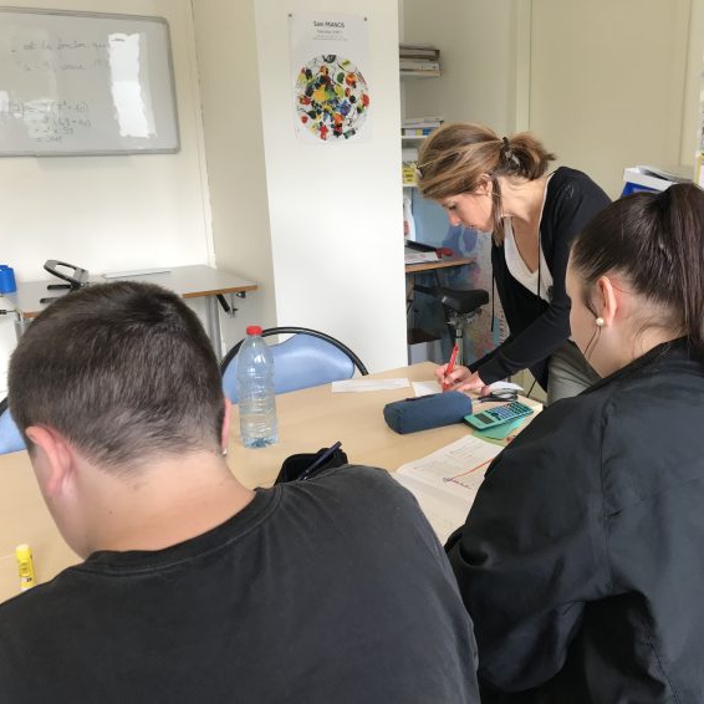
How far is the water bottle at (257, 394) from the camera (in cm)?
202.3
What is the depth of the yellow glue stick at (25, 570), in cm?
131.7
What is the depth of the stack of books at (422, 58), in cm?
437.1
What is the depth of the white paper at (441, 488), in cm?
166.9
